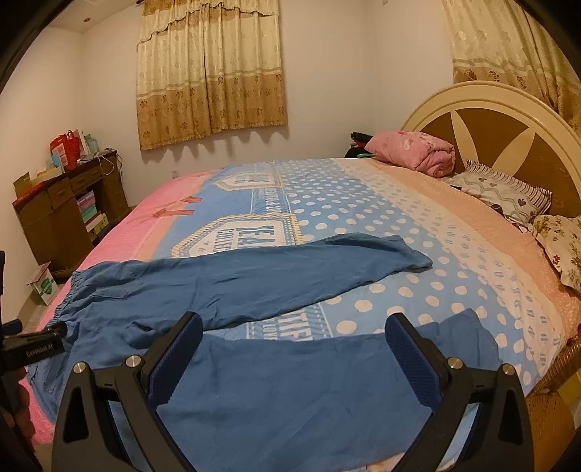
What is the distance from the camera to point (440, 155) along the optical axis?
106.5 cm

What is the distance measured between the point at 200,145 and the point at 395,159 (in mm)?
1783

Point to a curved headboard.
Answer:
(508,138)

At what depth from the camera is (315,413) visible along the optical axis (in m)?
0.217

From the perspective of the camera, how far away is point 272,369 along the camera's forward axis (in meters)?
0.272

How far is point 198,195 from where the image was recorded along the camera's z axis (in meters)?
0.853

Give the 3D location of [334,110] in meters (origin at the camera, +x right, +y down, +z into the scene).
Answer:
(0.428, -1.432, 1.935)

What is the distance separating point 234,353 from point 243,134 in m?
2.143

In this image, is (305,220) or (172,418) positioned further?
(305,220)

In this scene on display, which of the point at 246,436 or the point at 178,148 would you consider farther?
the point at 178,148

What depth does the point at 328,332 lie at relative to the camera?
327 millimetres

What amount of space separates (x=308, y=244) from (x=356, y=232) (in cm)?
14.3

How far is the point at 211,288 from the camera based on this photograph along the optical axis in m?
0.420

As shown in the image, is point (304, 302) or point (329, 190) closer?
point (304, 302)

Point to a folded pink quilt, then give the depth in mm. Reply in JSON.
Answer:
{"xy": [414, 149], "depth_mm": 1093}

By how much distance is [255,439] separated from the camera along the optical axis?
0.621 feet

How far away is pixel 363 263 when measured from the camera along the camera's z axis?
1.519 feet

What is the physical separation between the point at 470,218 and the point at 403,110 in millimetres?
1441

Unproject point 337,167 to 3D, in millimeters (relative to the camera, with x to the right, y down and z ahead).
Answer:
(267, -486, 1243)
